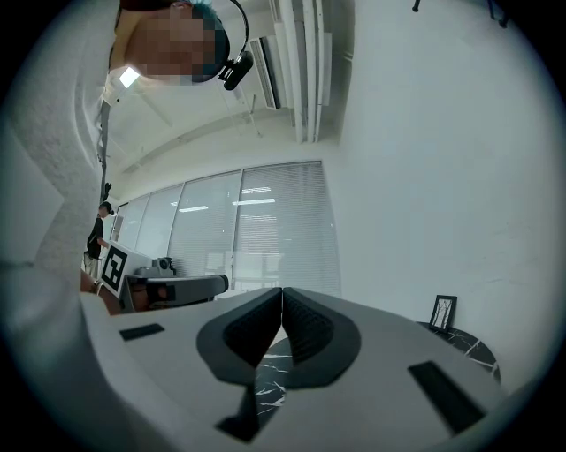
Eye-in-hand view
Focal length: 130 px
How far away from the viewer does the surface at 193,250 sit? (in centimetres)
142.9 centimetres

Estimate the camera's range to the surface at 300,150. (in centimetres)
169.0 centimetres

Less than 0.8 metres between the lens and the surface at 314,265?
no

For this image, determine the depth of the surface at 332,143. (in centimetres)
166.9 centimetres

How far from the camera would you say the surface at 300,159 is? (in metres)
1.638 metres

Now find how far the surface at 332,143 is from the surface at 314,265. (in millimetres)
1656 millimetres

